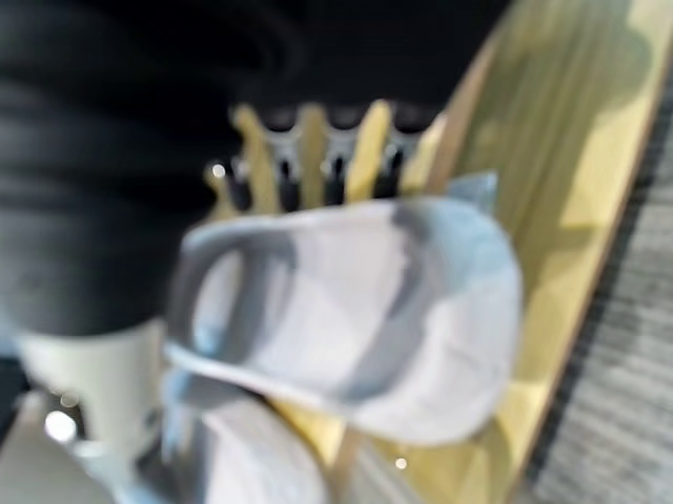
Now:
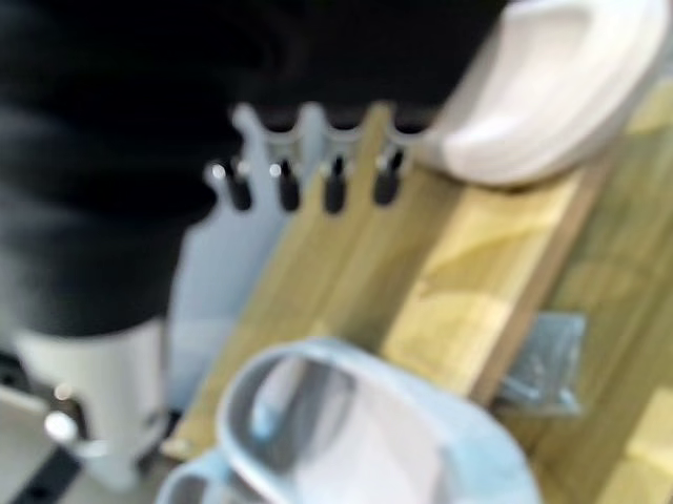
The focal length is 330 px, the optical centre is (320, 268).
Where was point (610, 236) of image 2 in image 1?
[516, 89]
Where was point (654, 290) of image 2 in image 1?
[559, 133]
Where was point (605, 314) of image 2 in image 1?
[517, 168]
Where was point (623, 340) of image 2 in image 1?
[534, 189]
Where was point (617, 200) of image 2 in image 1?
[520, 48]
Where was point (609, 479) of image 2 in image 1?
[533, 313]
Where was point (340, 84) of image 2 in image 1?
on the gripper
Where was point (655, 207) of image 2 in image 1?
[556, 48]
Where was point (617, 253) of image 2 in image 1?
[524, 105]
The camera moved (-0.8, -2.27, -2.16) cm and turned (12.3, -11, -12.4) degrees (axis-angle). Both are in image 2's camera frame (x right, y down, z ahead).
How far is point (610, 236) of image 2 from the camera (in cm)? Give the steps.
Match in image 1: (516, 89)
Lens distortion: small
Corrected for the turn = (516, 89) rotated by (-12.3, 11, 12.4) degrees = (623, 207)
Shift in y = 207 - 236 = -29 px
Pixels from centre = 207 - 268 = -61 px
Depth = (focal length * move down - pixels from centre * move ahead) / shift = (330 * (-2.27) - (-61) * (-2.16)) / (-29) = (-749.1 - 131.76) / (-29) = -880.86 / (-29) = 30.4 cm
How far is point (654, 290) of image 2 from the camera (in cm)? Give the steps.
Match in image 1: (559, 133)
Lens distortion: small
Corrected for the turn = (559, 133) rotated by (-12.3, 11, 12.4) degrees = (676, 260)
Shift in y = 260 - 290 = -30 px
Pixels from centre = 260 - 268 = -8 px
Depth = (focal length * move down - pixels from centre * move ahead) / shift = (330 * (-2.27) - (-8) * (-2.16)) / (-30) = (-749.1 - 17.28) / (-30) = -766.38 / (-30) = 25.5 cm
